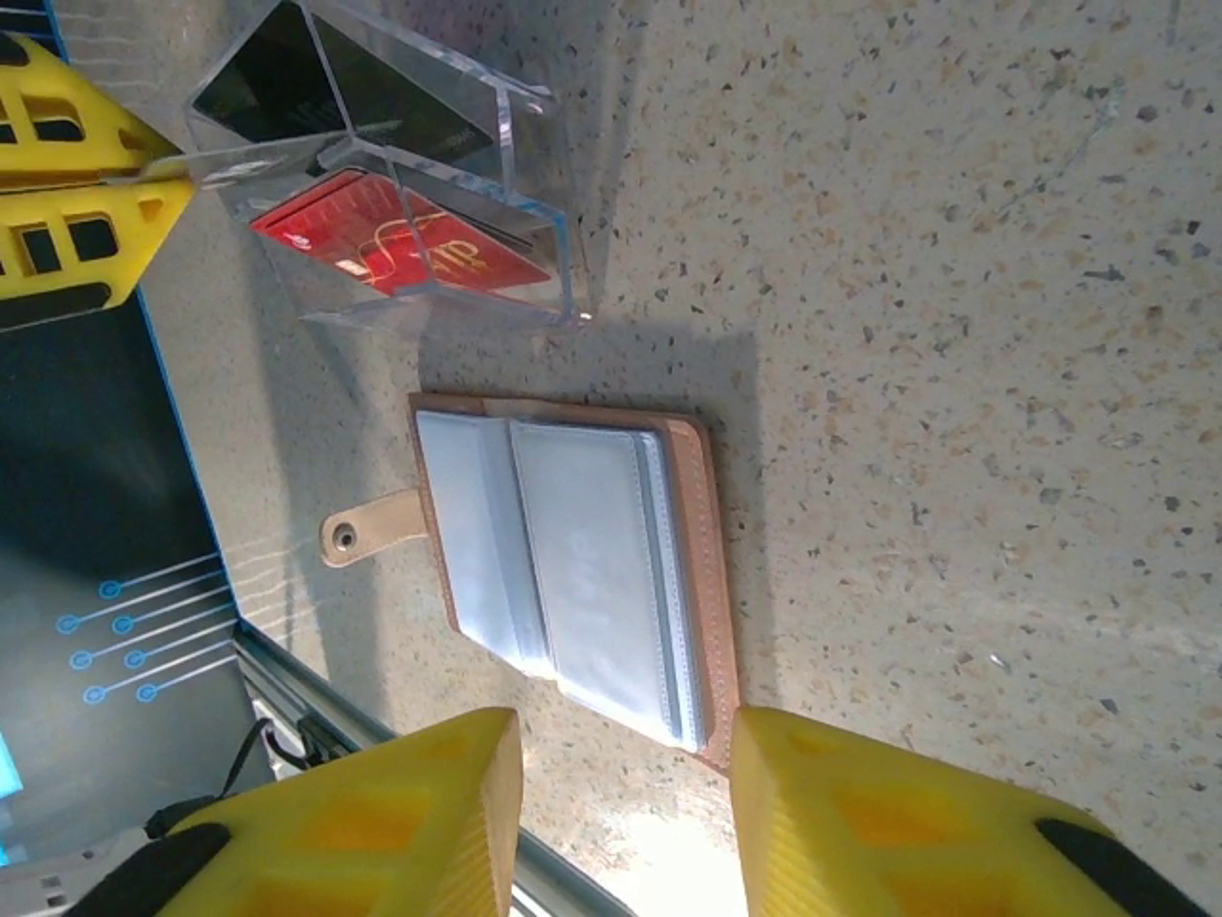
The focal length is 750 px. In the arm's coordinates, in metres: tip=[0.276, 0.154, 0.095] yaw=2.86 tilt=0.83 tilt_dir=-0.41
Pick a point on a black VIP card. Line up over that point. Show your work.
Black VIP card: at (270, 94)
Spot straight below the gripper: (946, 531)
Gap right in the image ≈ -0.167 m
Gap up in the image ≈ 0.089 m
Image right, in the arm's axes = (cos(yaw), sin(yaw)) = (cos(2.86), sin(2.86)) = (-0.961, 0.278)
Image up, in the arm's axes = (-sin(yaw), cos(yaw)) = (-0.278, -0.961)
Move = gap right × image right + gap up × image up = -0.167 × (-0.961, 0.278) + 0.089 × (-0.278, -0.961) = (0.136, -0.132) m
Goal = tip + move = (0.276, 0.154) + (0.136, -0.132) = (0.412, 0.022) m
Distance to move = √(0.136² + (-0.132)²) = 0.190 m
Lined up already (within 0.02 m)? 0.190 ≥ 0.02, so no
